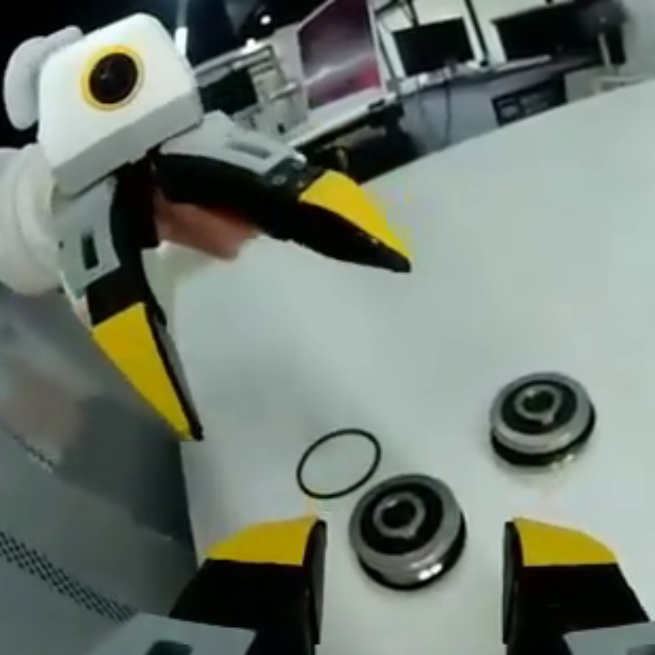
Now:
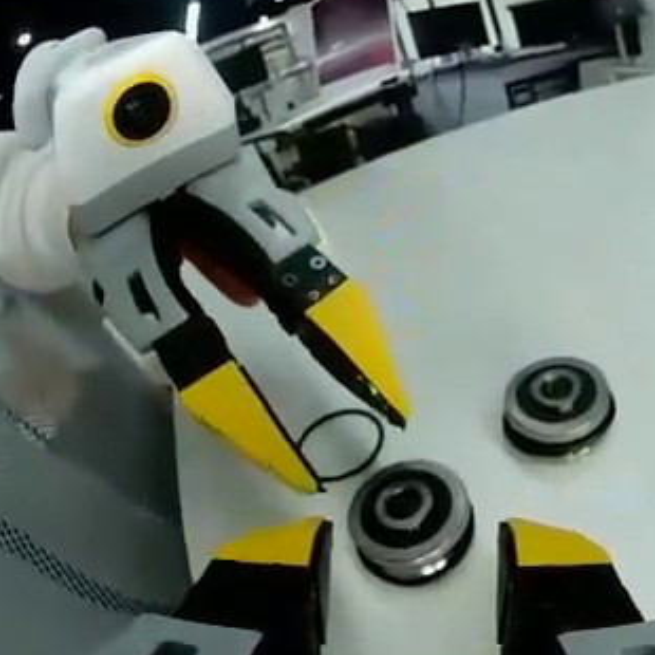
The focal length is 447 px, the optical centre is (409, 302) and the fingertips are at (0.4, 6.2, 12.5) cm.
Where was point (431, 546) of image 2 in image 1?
[426, 552]
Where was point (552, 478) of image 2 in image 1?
[538, 486]
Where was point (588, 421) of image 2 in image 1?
[569, 432]
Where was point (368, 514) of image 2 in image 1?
[367, 524]
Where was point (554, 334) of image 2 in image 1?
[540, 348]
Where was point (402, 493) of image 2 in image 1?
[397, 505]
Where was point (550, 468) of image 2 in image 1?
[536, 476]
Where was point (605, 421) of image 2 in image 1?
[586, 431]
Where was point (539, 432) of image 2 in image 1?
[523, 443]
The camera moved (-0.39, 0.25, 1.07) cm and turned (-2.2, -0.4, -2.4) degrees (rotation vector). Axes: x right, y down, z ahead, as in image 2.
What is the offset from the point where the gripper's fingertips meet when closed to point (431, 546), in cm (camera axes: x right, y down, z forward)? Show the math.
Same point in image 1: (426, 552)
Lens distortion: too large to triangulate
Depth ~ 12.2 cm
Right of the camera ~ 0.7 cm
Down from the camera ~ 7.5 cm
From the fingertips = (right, down, depth) - fingertips = (0.7, 7.5, 12.2) - (0.4, 6.2, 12.5) = (0.3, 1.3, -0.3) cm
Is that point where the fingertips would close? maybe
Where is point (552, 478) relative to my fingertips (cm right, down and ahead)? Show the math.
Same point in image 1: (538, 486)
Lens distortion: too large to triangulate
Depth ~ 14.8 cm
Right of the camera ~ 5.2 cm
Down from the camera ~ 6.4 cm
From the fingertips = (right, down, depth) - fingertips = (5.2, 6.4, 14.8) - (0.4, 6.2, 12.5) = (4.8, 0.2, 2.3) cm
Is that point where the fingertips would close? no
